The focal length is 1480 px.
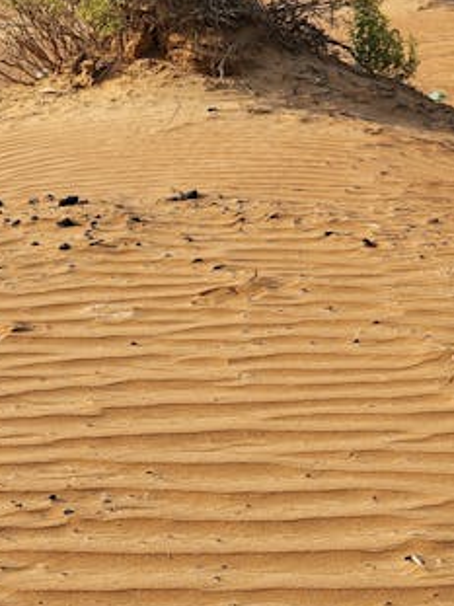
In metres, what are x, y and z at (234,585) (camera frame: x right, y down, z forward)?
(0.02, 0.81, 4.24)

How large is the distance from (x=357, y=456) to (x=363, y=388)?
550 millimetres

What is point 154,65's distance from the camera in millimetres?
9915

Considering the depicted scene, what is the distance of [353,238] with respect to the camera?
7053 mm

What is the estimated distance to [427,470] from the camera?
492 cm

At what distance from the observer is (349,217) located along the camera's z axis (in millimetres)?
7365

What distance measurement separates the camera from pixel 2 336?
610 centimetres

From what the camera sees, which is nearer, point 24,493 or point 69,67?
point 24,493

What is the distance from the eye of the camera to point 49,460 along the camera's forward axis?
503 centimetres

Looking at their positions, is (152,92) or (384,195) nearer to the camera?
(384,195)

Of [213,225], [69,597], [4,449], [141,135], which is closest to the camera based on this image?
[69,597]

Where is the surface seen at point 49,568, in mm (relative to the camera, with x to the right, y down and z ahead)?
(-526, 787, 4356)

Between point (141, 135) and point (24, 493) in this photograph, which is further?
point (141, 135)

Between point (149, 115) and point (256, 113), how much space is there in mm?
664

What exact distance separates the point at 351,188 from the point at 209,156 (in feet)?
3.08

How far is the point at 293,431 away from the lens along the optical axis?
205 inches

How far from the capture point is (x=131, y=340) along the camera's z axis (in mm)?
6002

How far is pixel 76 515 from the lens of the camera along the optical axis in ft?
15.2

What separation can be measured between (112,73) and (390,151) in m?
2.34

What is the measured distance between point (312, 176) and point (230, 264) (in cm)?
140

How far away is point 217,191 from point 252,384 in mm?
2410

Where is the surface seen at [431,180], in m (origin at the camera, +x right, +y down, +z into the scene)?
(1.11, -0.67, 8.11)

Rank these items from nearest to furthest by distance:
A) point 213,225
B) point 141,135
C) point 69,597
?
point 69,597
point 213,225
point 141,135
